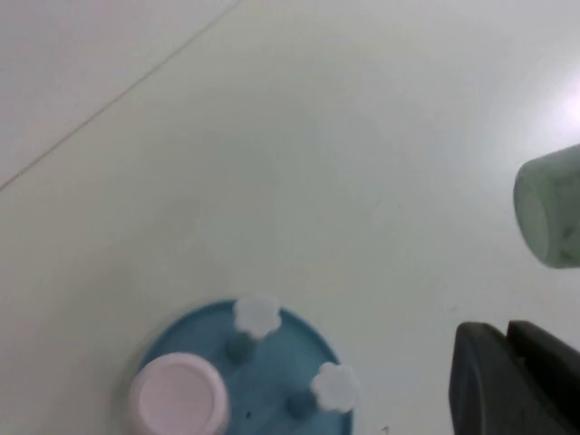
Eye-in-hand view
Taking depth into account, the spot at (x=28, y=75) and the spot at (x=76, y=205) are 126 mm apart.
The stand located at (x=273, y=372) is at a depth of 499 mm.
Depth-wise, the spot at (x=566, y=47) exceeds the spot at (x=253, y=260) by 240 mm.
